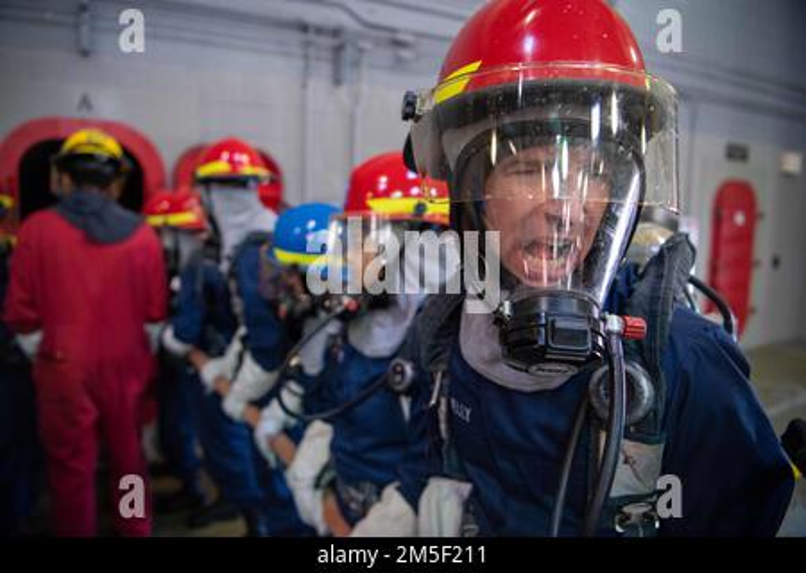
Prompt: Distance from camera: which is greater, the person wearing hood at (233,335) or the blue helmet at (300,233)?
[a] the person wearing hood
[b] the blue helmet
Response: a

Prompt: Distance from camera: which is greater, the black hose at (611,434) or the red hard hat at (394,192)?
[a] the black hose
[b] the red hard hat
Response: b

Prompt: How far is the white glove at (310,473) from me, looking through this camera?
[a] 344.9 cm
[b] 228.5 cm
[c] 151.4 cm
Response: c

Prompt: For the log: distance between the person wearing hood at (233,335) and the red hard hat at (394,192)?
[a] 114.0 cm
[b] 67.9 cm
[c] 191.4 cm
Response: a

